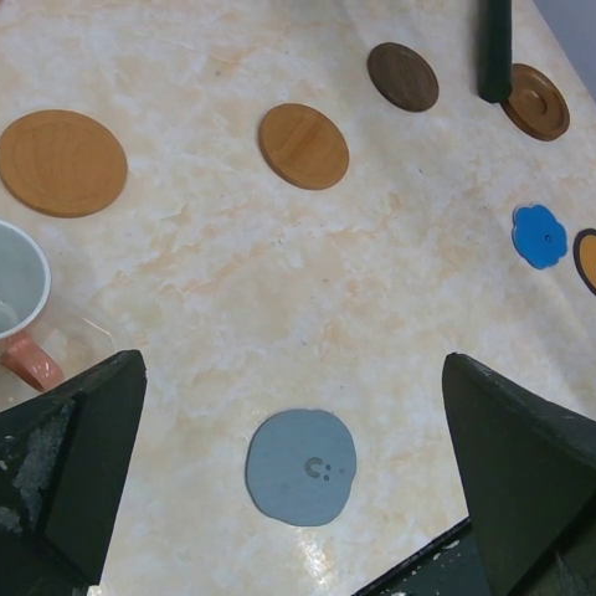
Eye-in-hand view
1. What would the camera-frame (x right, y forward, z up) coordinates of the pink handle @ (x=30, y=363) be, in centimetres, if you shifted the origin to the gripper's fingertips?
[-13.5, 12.9, -1.5]
